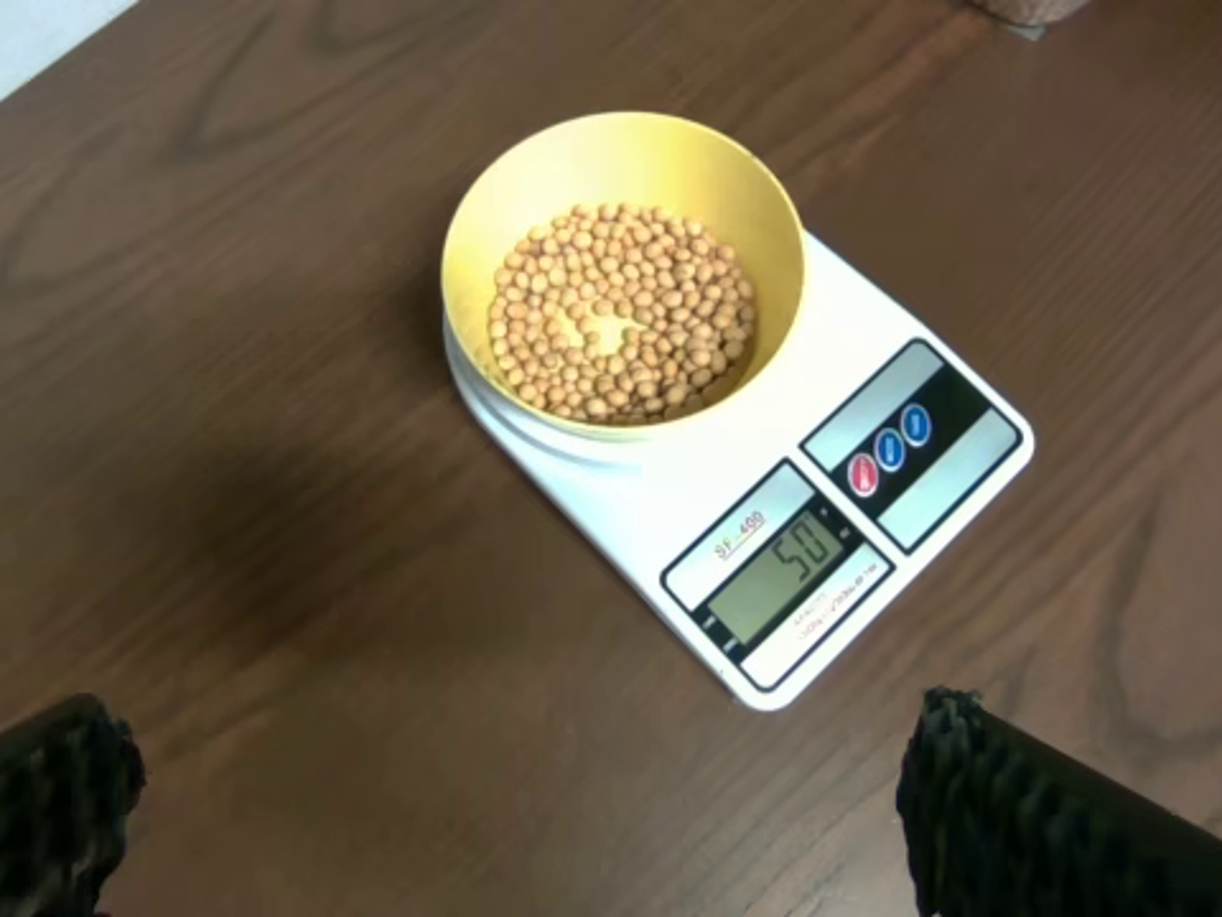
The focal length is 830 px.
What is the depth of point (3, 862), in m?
0.08
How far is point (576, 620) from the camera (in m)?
0.31
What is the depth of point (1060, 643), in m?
0.29
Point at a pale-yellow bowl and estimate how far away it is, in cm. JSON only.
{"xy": [625, 156], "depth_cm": 30.8}
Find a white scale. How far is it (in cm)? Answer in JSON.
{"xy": [770, 523], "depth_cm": 30.1}
